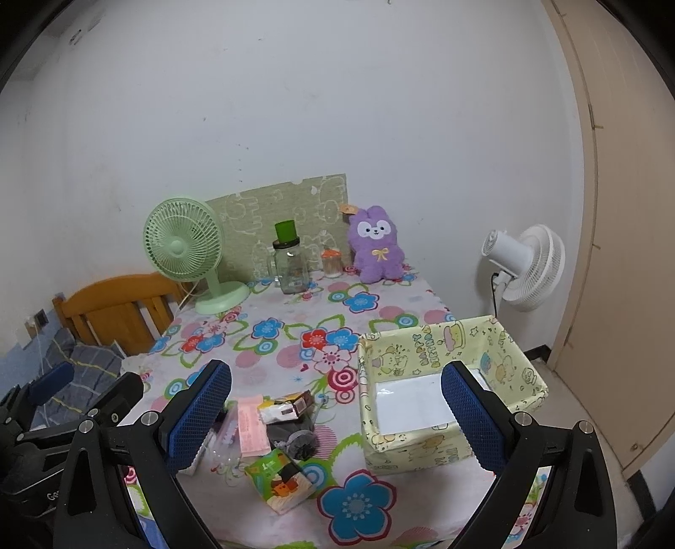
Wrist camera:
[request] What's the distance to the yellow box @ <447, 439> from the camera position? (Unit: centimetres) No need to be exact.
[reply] 20 centimetres
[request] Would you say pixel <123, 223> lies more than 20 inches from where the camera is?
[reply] yes
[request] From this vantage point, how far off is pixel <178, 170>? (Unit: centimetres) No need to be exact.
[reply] 64 centimetres
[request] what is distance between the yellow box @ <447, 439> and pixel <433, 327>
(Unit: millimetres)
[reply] 155 millimetres
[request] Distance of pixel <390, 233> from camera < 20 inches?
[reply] no
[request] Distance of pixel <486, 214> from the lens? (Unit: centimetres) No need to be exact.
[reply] 76 centimetres
